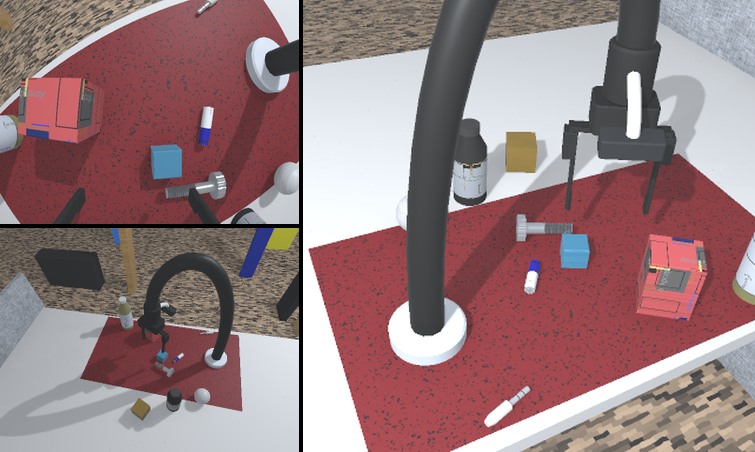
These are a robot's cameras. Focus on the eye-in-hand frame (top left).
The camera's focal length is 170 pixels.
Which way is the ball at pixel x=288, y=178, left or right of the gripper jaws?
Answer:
Right, that's it.
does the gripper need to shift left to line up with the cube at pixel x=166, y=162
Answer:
Nope.
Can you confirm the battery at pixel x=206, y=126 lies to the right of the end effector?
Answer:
Yep.
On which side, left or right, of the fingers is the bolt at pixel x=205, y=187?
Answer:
Looks like right.
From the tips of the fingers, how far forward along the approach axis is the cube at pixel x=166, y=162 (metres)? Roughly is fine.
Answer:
0.05 m along the approach axis.
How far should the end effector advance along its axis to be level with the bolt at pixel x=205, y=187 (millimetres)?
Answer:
Roughly 56 mm.
